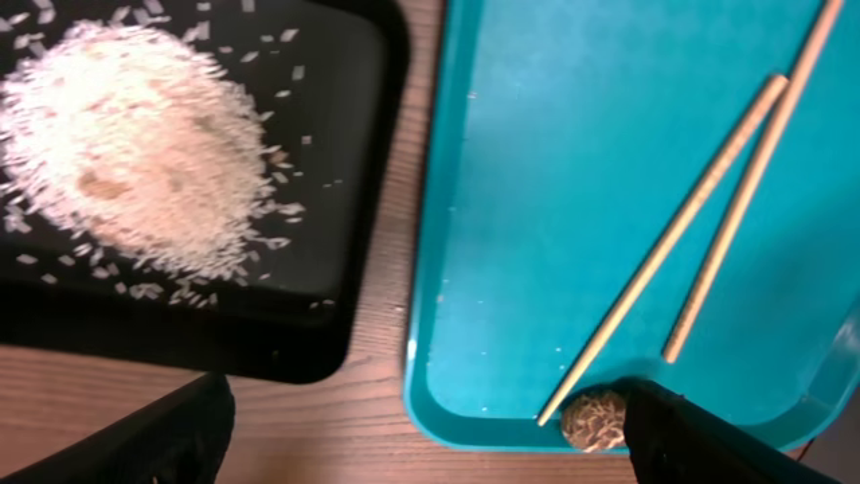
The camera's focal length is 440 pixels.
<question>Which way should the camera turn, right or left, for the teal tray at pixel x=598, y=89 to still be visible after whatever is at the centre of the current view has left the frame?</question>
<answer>right</answer>
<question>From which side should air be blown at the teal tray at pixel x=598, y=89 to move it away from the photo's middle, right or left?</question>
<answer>left</answer>
